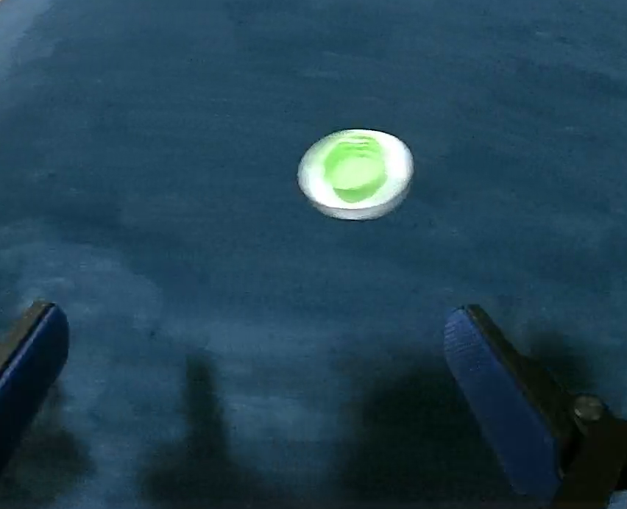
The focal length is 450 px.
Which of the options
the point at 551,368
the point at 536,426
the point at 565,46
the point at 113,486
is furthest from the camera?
the point at 565,46

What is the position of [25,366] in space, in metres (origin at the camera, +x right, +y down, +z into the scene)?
(-0.060, 0.026, 0.081)

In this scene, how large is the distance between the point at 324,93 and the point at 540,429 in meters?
0.18

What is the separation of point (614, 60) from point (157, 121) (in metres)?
0.25

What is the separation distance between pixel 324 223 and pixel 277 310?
0.132 ft

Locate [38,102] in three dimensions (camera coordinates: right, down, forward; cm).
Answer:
(-20.9, -11.2, 28.6)

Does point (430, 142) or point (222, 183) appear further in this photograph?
point (222, 183)

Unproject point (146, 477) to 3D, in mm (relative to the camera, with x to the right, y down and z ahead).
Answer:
(-63, 93, 160)

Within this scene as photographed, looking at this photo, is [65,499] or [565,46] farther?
[565,46]

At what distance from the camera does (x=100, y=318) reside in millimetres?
195

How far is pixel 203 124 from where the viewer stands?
22.6cm

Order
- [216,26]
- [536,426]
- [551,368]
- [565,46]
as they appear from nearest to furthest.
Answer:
[536,426]
[551,368]
[565,46]
[216,26]

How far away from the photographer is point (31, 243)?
22.7 centimetres

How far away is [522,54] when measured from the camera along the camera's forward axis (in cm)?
18.9

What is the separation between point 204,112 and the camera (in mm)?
229

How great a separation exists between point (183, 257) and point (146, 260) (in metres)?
0.02

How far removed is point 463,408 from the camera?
14.4 centimetres

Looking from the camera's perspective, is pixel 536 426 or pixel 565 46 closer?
pixel 536 426

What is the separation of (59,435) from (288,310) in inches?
4.87

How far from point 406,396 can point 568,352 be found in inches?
2.34

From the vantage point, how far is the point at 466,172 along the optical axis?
0.18 meters

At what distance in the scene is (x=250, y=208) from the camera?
196mm

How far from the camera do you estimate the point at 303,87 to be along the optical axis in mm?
217
